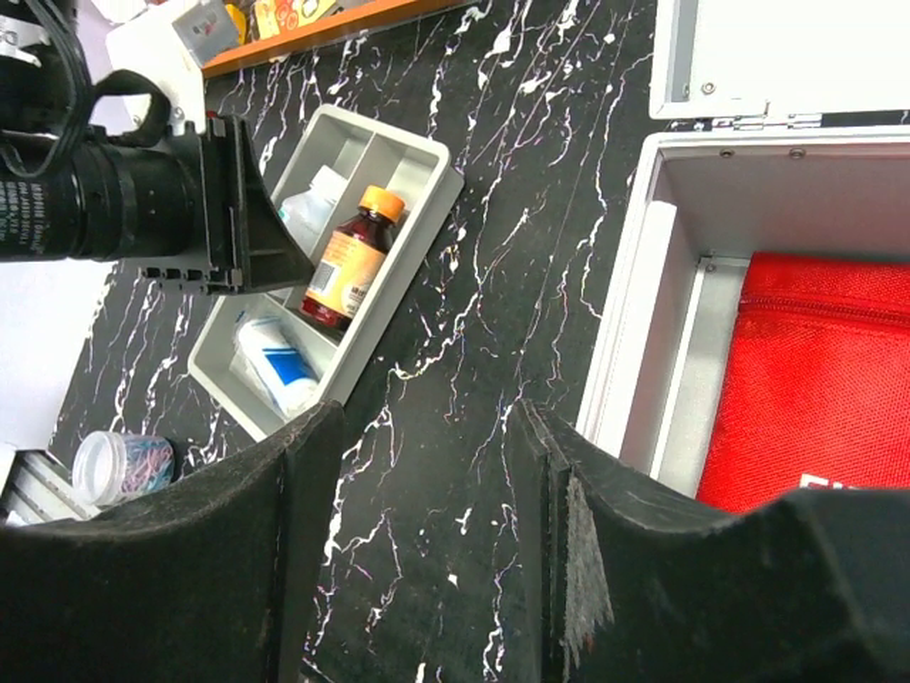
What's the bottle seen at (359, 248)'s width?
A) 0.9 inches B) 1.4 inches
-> B) 1.4 inches
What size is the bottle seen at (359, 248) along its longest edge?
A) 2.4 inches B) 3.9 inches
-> B) 3.9 inches
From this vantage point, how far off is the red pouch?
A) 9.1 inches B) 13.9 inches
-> A) 9.1 inches
